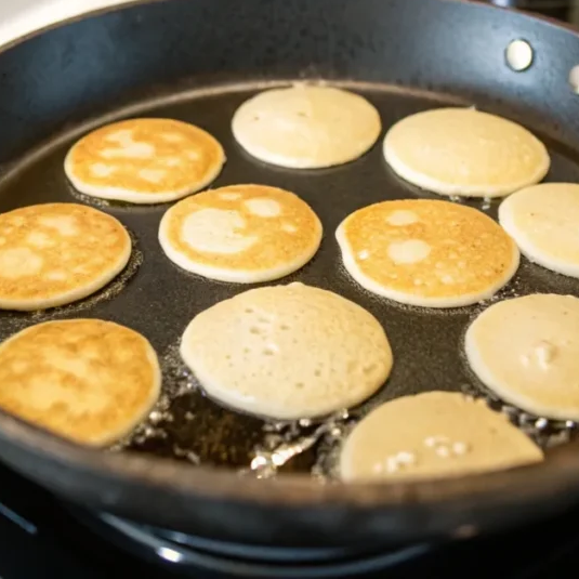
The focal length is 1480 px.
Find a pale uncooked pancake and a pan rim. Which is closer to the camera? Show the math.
Pale uncooked pancake: at (287, 352), depth ≈ 57.8 cm
Pan rim: at (302, 487), depth ≈ 43.1 cm
Depths: 43.1 < 57.8
Closer: pan rim
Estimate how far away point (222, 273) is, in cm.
62.9
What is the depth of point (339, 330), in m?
0.59
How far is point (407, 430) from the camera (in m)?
0.54
